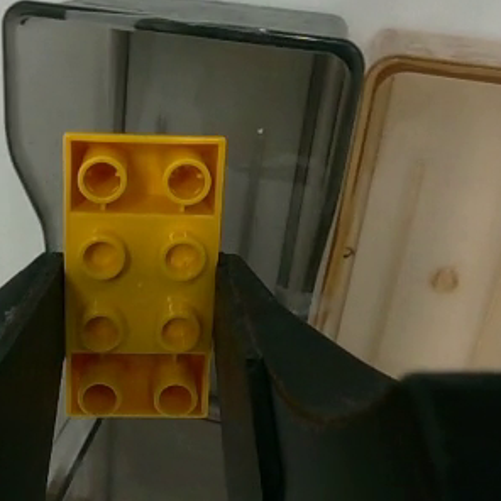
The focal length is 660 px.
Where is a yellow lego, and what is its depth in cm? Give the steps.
Position in the image: (139, 193)
Endpoints: (140, 415), (144, 135)
Apparent span = √((144 − 140)² + (415 − 135)²) = 280 px
True span ≈ 6.0 cm
Distance = focal length × true span ÷ apparent span = 660 × 6.0 ÷ 280 = 14.1 cm
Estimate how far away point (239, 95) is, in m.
0.207
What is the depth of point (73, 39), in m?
0.204
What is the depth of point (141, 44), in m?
0.209
